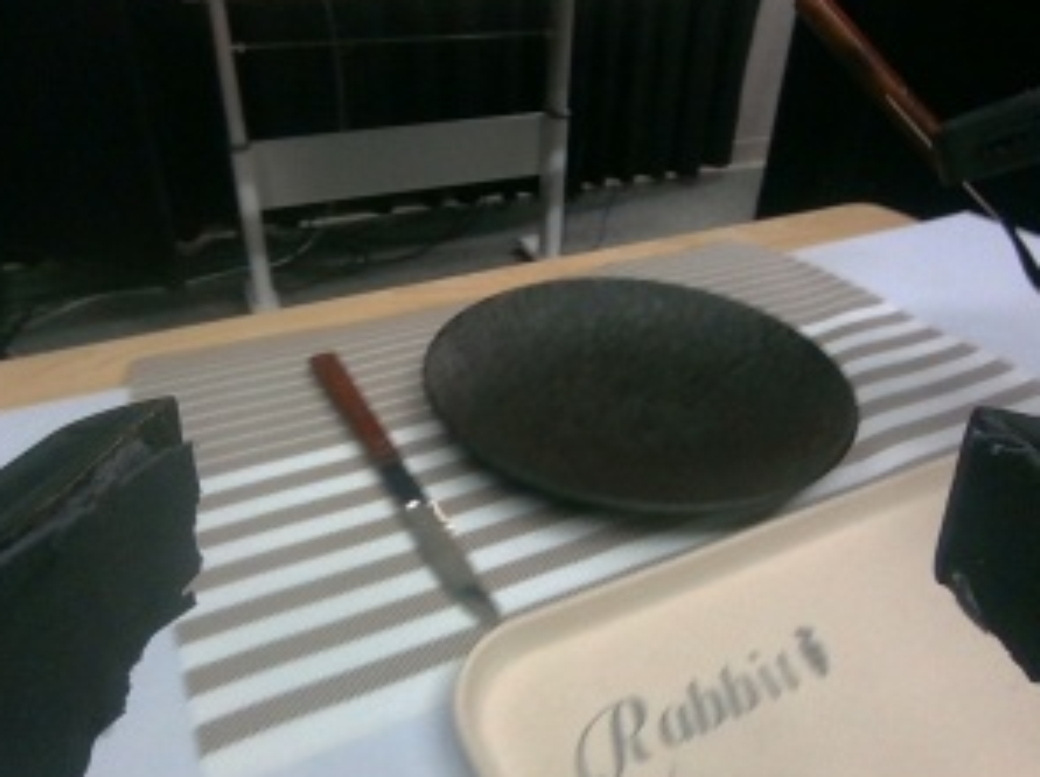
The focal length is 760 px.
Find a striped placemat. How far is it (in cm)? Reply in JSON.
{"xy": [327, 638], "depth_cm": 26.6}
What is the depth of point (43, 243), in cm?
174.8
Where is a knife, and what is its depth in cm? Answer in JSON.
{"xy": [428, 526], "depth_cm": 30.9}
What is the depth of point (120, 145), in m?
1.50
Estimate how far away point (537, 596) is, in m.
0.28
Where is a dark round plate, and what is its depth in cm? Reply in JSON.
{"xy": [632, 393], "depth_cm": 38.6}
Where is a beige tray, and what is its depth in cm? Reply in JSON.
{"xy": [768, 684], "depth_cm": 24.9}
